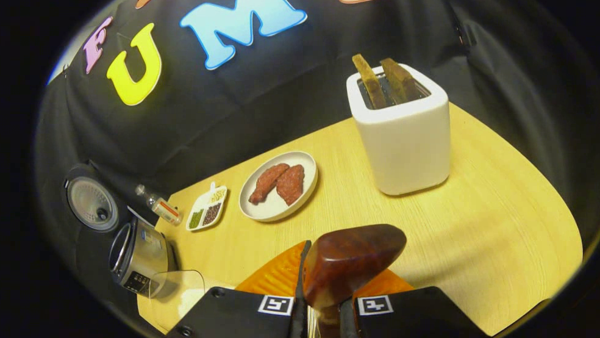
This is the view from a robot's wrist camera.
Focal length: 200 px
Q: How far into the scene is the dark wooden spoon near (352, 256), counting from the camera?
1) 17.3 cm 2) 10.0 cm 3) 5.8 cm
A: 3
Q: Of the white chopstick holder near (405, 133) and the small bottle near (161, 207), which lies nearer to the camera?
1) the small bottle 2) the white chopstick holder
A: 2
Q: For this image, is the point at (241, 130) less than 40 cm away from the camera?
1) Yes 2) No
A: 2
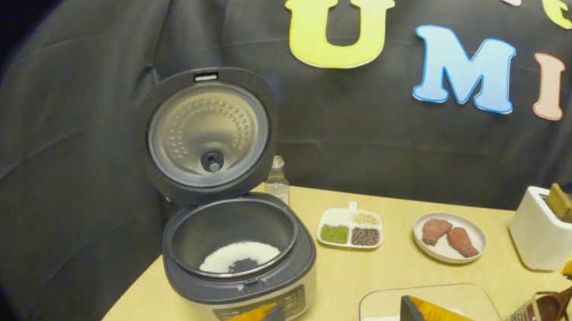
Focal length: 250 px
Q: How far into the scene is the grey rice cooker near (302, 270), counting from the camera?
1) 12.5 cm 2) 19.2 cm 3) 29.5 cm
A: 3
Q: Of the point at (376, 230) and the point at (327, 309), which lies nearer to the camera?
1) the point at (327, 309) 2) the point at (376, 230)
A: 1
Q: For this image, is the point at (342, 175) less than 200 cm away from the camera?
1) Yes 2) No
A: 1
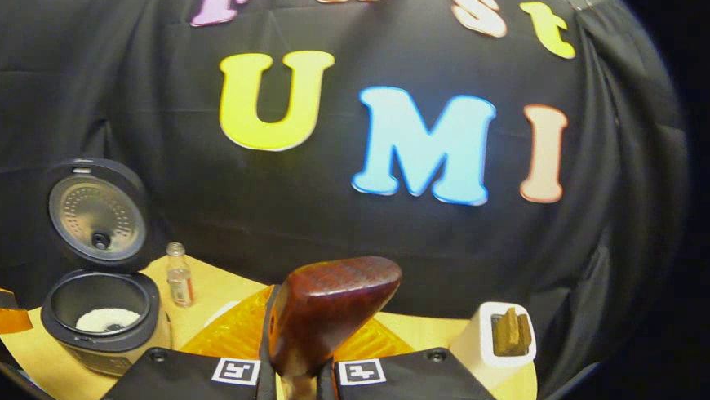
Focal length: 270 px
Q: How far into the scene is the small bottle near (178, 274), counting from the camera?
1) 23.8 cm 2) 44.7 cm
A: 2
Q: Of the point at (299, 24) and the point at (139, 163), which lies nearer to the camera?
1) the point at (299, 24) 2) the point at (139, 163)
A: 1
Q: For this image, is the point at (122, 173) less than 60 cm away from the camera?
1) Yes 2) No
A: 1
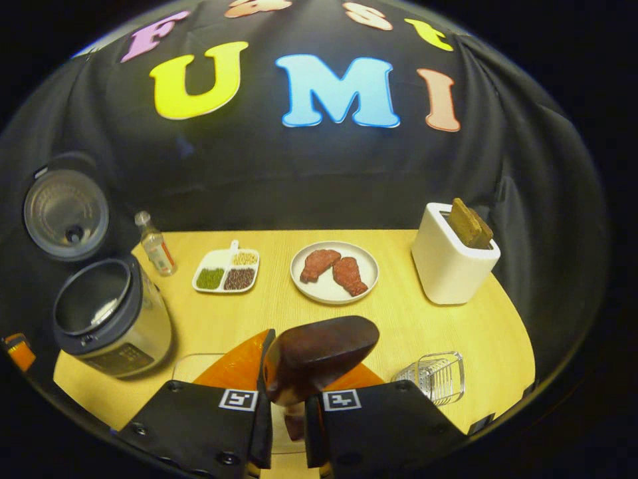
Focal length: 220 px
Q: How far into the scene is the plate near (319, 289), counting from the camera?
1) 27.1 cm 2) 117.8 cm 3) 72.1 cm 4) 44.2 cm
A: 4
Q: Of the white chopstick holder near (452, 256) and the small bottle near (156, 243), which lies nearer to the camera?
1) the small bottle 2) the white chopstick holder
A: 2
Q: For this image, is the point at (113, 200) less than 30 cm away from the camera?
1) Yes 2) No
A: 2
